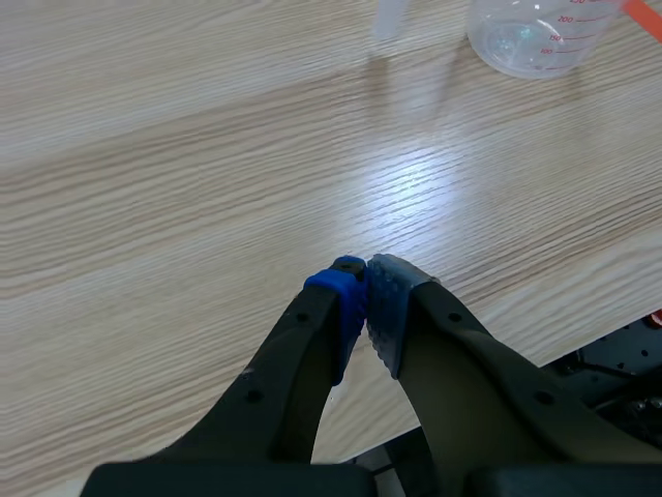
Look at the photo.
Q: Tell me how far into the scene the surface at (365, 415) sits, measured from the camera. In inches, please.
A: 6.6 in
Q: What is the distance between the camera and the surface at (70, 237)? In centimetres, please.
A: 20.3 cm
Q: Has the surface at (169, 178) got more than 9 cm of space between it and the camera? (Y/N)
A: Y
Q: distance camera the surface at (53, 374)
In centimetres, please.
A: 17.4 cm
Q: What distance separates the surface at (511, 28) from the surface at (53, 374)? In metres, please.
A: 0.284 m
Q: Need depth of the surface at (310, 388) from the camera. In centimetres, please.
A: 8.2 cm
